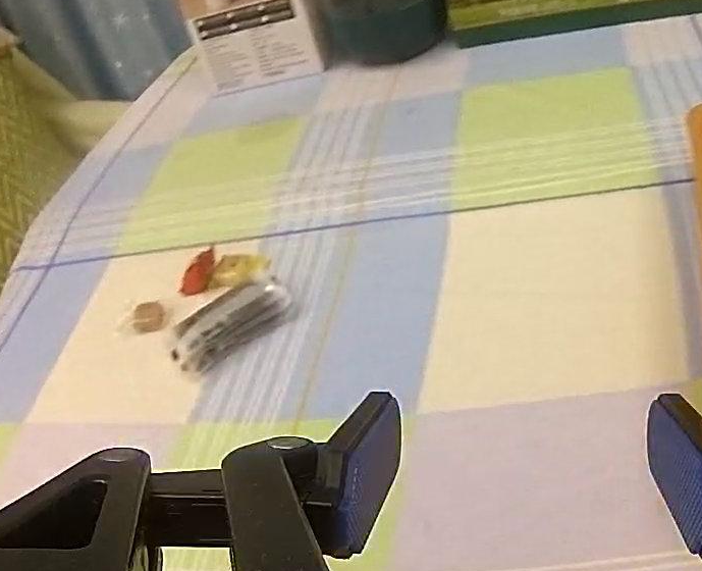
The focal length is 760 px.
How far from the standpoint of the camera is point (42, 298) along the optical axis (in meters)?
0.626

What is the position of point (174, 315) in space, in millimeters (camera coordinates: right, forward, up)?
(-129, 547, -23)

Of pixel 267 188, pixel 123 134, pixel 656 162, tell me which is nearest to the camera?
pixel 656 162

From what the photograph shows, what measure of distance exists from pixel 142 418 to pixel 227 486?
16.23 inches

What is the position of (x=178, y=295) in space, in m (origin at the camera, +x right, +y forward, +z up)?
(-0.129, 0.564, -0.008)

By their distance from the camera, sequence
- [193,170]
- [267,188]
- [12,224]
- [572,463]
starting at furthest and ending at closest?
1. [12,224]
2. [193,170]
3. [267,188]
4. [572,463]

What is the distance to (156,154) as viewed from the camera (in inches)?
29.62

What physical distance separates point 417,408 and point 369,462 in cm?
30.5

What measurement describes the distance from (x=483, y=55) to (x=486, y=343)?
367 millimetres

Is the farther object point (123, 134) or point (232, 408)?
point (123, 134)

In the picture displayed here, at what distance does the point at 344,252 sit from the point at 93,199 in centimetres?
31.9

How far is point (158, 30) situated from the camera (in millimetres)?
1395

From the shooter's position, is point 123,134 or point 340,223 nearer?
point 340,223

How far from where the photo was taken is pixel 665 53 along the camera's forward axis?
0.603 meters

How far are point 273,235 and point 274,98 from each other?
0.238 m

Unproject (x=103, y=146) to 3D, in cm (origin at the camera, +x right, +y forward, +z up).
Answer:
(-27.9, 81.1, 14.6)

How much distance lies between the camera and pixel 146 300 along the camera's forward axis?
574 millimetres

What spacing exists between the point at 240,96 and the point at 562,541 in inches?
23.69

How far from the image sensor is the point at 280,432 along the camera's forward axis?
0.435 metres

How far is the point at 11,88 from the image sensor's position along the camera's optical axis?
1.348 meters

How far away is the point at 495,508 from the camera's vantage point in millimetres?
352

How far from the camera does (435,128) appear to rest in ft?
2.038
